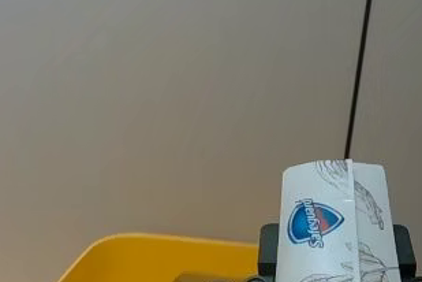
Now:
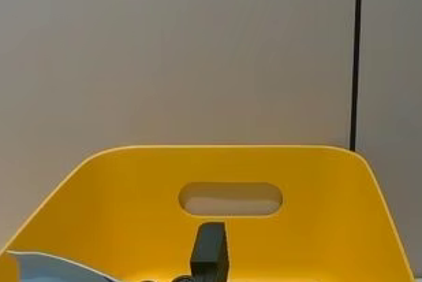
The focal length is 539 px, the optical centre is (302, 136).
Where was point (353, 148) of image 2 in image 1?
hidden
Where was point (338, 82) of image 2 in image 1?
hidden
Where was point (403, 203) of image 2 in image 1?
out of view
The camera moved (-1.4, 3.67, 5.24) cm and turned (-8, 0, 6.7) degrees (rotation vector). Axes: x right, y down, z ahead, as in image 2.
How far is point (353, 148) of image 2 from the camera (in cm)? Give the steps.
Match in image 1: hidden, so can't triangulate
Estimated depth ≈ 40.4 cm
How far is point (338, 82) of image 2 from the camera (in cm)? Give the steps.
Match in image 1: hidden, so can't triangulate
Estimated depth ≈ 38.4 cm
